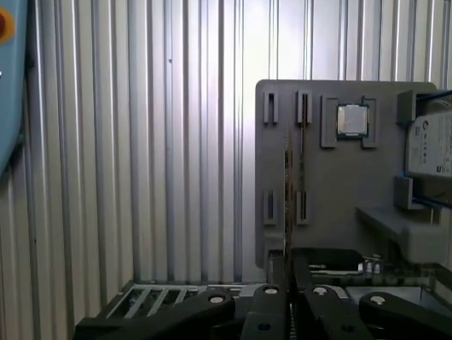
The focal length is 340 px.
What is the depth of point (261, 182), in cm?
38.2
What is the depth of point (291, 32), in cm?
37.6
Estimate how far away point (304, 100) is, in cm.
36.4
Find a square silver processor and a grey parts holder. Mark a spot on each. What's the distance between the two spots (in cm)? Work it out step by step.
Square silver processor: pixel (352, 118), depth ≈ 36.8 cm
Grey parts holder: pixel (346, 178), depth ≈ 38.5 cm
Offset across the image ≈ 6.5 cm
Depth offset = 38.5 - 36.8 = 1.7 cm
Total distance = sqrt(offset across the image^2 + depth offset^2) = sqrt(6.5^2 + 1.7^2) = 6.7 cm
